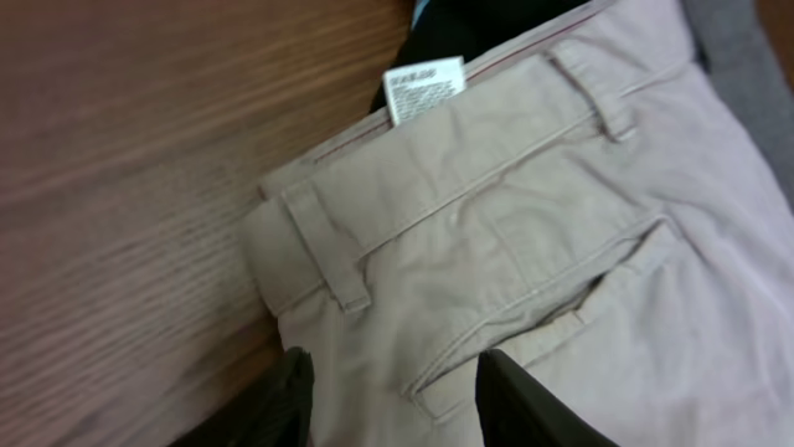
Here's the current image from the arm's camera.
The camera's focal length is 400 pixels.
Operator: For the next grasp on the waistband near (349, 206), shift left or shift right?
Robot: left
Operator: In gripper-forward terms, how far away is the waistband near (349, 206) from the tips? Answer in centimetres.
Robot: 8.3
